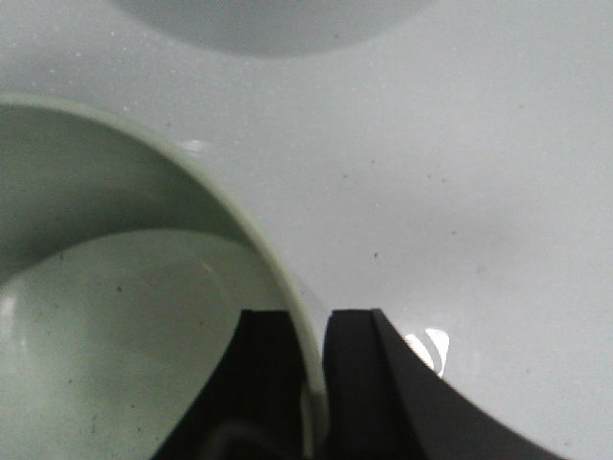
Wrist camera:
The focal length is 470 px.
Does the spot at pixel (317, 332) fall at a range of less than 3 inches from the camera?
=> No.
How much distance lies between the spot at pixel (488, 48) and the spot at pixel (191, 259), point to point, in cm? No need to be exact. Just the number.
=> 12
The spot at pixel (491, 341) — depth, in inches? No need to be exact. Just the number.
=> 6
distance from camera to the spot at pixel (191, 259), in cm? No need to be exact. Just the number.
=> 15
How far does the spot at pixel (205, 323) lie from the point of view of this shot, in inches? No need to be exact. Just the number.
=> 6
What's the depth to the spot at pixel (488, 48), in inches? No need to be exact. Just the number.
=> 6
